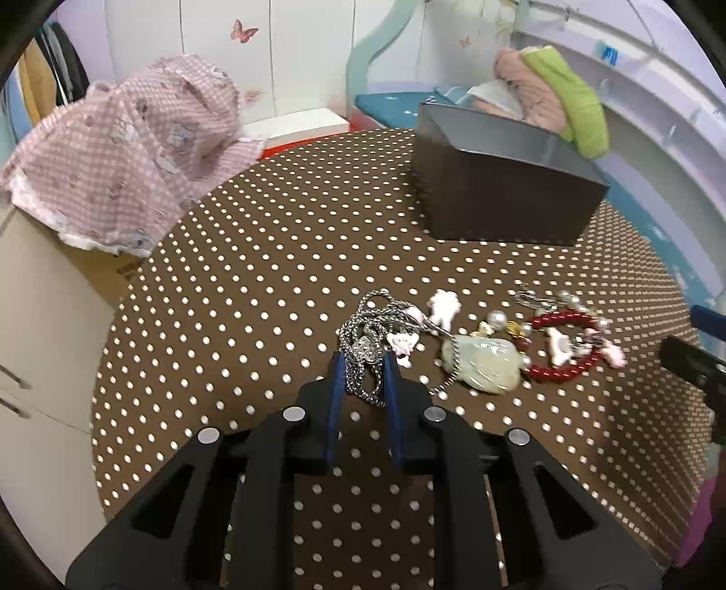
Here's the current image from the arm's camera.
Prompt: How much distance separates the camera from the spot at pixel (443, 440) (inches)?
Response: The spot at pixel (443, 440) sits about 2.5 in away.

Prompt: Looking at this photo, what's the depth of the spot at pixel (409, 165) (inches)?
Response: Close to 9.6 in.

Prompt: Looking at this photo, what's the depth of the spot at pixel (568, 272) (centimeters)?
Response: Looks like 17.4 cm.

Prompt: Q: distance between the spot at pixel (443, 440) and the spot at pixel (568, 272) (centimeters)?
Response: I get 18.5 cm.

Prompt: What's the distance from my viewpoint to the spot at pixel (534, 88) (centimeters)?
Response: It's 80.5 cm away.

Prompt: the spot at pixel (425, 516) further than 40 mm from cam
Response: Yes

